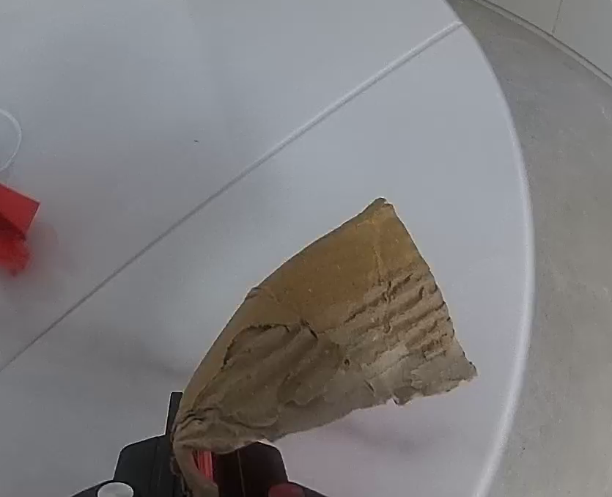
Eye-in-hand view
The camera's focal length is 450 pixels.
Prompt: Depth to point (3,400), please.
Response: 18 cm

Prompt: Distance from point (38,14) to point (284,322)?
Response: 48 cm

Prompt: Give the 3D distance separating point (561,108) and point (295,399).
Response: 158 cm

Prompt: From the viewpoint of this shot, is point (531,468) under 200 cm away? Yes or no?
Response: yes

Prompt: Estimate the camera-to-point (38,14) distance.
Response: 38 cm

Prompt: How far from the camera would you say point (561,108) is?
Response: 130 cm

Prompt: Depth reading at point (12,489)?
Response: 16 cm

